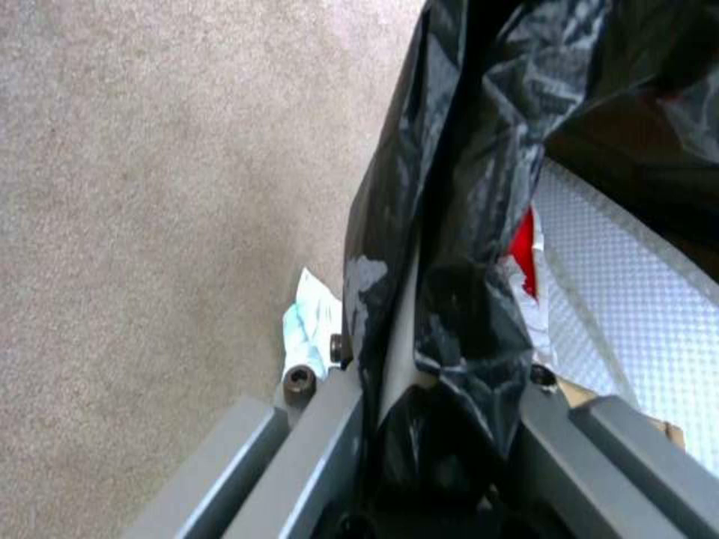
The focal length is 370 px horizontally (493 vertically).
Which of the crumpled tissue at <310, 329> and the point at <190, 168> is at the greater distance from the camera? the crumpled tissue at <310, 329>
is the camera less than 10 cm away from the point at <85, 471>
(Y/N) N
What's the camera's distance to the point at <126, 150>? 32.4 cm
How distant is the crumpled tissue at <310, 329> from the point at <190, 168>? 18.5 cm
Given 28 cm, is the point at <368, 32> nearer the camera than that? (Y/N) N
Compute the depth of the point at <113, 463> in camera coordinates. 29.4 cm
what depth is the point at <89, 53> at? 31.4 cm
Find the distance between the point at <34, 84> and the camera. 28.4 cm
